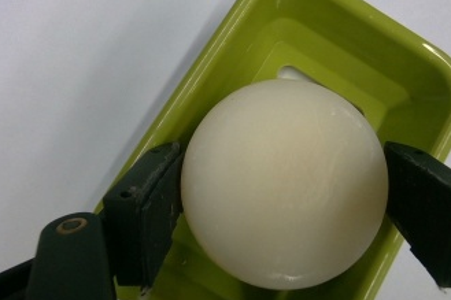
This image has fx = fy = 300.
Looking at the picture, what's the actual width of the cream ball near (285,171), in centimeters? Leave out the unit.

5.6

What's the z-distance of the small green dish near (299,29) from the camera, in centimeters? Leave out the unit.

12.6

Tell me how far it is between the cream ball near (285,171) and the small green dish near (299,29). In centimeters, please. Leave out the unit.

7.5

